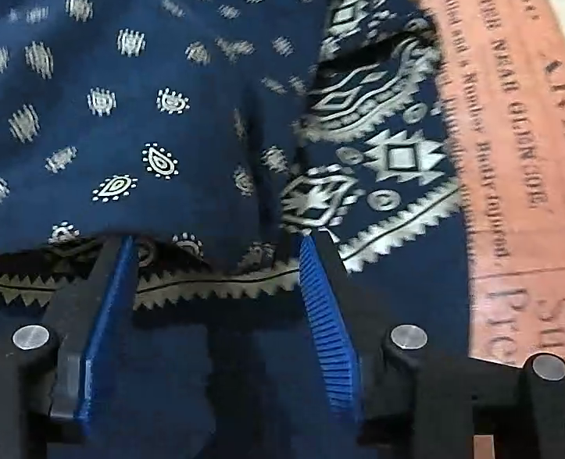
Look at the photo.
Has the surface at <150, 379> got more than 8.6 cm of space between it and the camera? yep
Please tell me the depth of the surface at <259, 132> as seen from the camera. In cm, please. 19.6 cm
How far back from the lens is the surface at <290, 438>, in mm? 154 mm
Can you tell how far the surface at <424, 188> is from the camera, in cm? 20.2 cm
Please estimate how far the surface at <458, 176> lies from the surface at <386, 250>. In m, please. 0.050 m
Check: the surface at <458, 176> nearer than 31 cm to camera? yep
